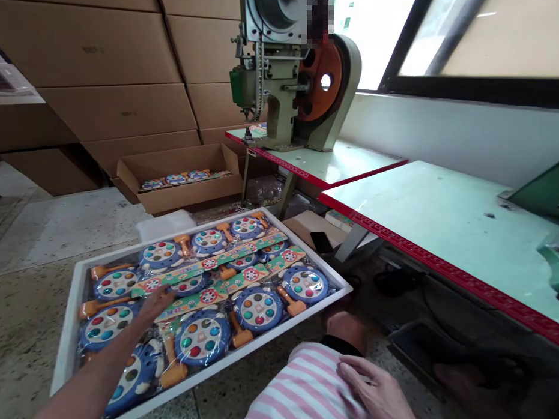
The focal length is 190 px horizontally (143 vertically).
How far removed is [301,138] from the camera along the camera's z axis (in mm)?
1075

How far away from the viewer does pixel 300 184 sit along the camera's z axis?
1.700 metres

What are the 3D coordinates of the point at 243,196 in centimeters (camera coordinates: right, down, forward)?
(-29.0, -14.2, 147.7)

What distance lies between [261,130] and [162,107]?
0.711m

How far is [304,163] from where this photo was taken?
0.864 m

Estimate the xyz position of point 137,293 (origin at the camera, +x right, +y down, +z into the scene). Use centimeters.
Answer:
(-48.6, 38.0, 61.0)

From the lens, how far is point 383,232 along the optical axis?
1.517ft

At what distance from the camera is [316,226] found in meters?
1.120

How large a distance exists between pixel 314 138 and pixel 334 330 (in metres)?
1.023

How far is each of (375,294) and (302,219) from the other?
0.613 metres

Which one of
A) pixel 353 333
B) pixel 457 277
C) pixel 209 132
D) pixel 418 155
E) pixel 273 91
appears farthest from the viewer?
pixel 209 132

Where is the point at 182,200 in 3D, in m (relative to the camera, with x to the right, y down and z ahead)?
(-0.645, -0.076, 1.201)

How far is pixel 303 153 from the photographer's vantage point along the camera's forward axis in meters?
0.961

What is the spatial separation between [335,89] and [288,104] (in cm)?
19.9

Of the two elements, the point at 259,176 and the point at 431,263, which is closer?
the point at 431,263

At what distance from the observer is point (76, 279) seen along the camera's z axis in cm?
63.1

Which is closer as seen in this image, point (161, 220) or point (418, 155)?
point (418, 155)

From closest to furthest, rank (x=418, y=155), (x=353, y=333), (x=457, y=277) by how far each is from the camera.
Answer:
(x=457, y=277)
(x=353, y=333)
(x=418, y=155)

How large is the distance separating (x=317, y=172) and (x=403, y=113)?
0.540m

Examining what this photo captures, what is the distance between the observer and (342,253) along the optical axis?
0.838 metres

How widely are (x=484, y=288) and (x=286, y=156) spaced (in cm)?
84.3

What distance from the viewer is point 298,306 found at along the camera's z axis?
0.621m
